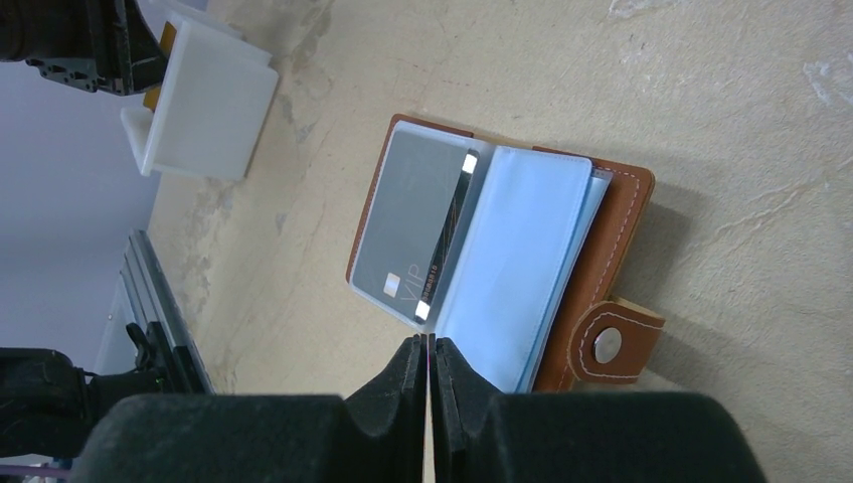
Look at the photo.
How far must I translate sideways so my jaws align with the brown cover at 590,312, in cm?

Estimate: 4.8 centimeters to the right.

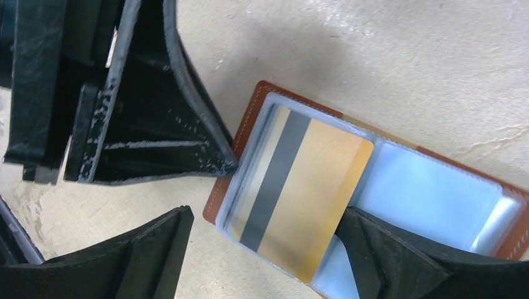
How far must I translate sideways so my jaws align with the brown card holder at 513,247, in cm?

Estimate: 11.8 centimeters to the right.

